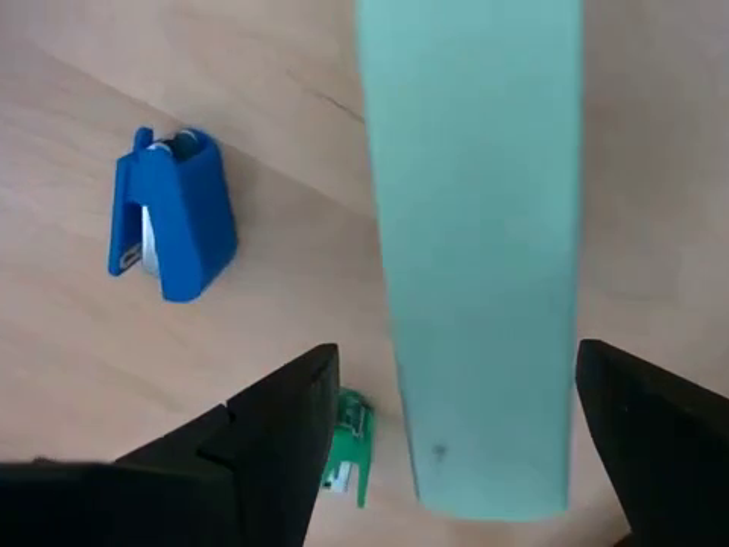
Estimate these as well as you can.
[INFO] longest extent of the blue remover: 38 mm.
[INFO] depth to the blue remover: 107 mm.
[INFO] the mint-green stapler z-depth: 65 mm.
